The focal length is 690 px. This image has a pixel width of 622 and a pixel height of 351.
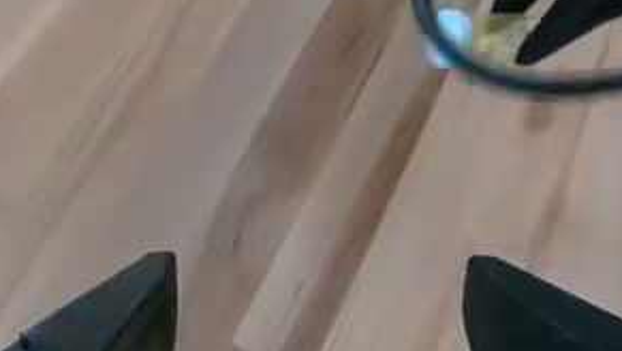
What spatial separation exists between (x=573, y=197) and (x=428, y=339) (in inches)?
5.41

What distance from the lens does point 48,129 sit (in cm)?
37.6

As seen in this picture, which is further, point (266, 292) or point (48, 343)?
point (266, 292)

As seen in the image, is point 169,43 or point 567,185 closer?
point 169,43

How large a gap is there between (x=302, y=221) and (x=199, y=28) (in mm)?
132

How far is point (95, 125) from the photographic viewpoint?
0.384 m

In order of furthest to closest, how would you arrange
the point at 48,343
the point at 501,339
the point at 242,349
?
the point at 242,349, the point at 501,339, the point at 48,343

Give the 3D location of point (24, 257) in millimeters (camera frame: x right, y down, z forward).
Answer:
(-150, 43, 354)

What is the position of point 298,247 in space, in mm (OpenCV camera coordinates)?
(-8, 40, 394)

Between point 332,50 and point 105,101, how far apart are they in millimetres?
143

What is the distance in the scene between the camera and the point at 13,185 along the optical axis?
1.190 feet

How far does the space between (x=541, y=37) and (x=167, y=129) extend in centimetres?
20.9

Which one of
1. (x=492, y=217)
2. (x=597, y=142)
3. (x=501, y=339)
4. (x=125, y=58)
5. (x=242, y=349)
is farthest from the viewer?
(x=597, y=142)

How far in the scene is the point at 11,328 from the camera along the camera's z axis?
34.3 cm

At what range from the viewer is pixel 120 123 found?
38.8cm

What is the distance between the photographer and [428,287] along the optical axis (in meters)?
0.407

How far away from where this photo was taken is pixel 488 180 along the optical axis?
1.434 feet

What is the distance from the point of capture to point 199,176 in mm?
391

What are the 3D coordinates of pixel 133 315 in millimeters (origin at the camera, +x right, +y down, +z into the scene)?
(-21, 16, 79)

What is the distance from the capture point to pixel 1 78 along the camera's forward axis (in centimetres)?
37.7

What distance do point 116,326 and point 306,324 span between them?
12.33 inches

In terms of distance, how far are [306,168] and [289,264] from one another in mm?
58

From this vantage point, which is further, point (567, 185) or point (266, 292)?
point (567, 185)
